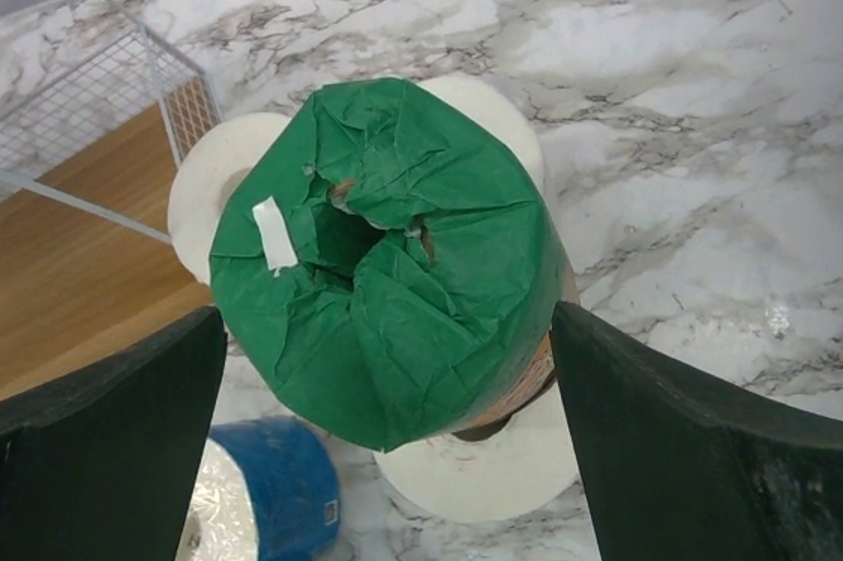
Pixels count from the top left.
Question: From the camera's view, is it untrue that the white roll at (222, 156) is not to the left of the green wrapping at (410, 314)?
Options: no | yes
Answer: yes

Question: If a gradient fades the image to black at its bottom edge, which of the white roll at (222, 156) or the green wrapping at (410, 314) would be dimmed more?
Options: the green wrapping | the white roll
Answer: the green wrapping

Question: If the green wrapping at (410, 314) and the white roll at (222, 156) were accidentally swapped, on which side of the green wrapping at (410, 314) would the white roll at (222, 156) then be, right or left?
Options: right | left
Answer: right

Question: A time-of-flight sensor at the camera times light round trips. Which gives the longer round trip: the green wrapping at (410, 314) or the white roll at (222, 156)?
Options: the green wrapping | the white roll
Answer: the white roll

